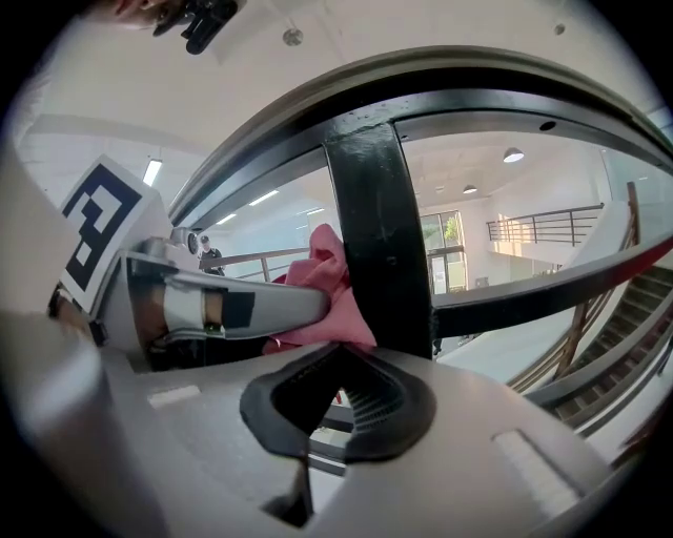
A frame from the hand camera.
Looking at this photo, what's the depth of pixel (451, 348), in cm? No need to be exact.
roughly 364 cm
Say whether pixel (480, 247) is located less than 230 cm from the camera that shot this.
nope
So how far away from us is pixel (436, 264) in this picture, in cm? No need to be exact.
roughly 656 cm
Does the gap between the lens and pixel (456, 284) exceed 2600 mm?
yep
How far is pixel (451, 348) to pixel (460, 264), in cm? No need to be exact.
roughly 415 cm
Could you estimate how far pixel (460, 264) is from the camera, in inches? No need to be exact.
roughly 244 in
